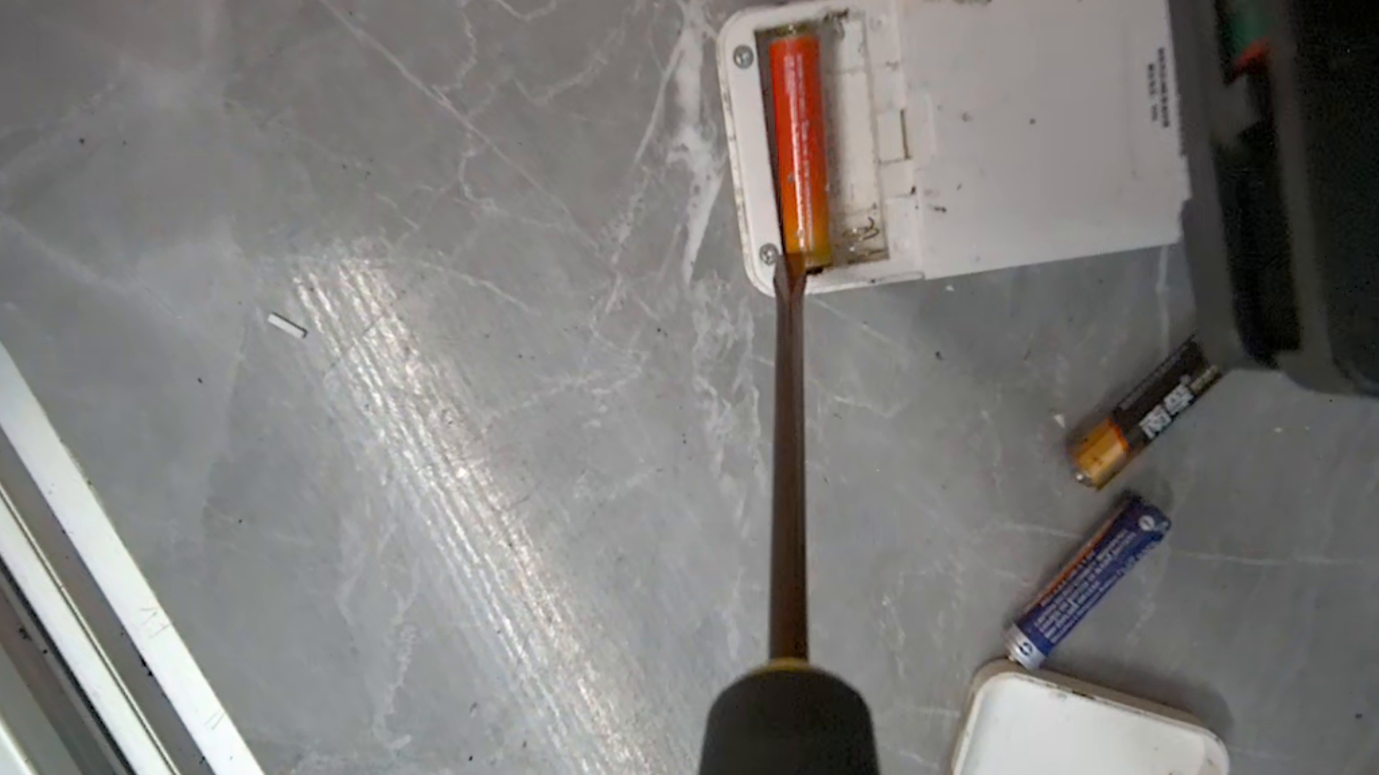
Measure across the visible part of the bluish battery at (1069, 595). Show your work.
True size ≈ 4.4 cm
Opposite edges: (1007, 660), (1155, 506)
Size in pixels = √((1155 − 1007)² + (660 − 506)²) = 214 px
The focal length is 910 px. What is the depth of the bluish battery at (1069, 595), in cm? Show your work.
Distance = focal length × true size ÷ size in pixels = 910 × 4.4 ÷ 214 = 18.7 cm
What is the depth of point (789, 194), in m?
0.185
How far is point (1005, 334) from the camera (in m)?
0.199
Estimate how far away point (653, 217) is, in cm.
20.1
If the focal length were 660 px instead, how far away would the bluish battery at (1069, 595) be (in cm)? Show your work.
Distance = focal length × true size ÷ size in pixels = 660 × 4.4 ÷ 214 = 13.6 cm
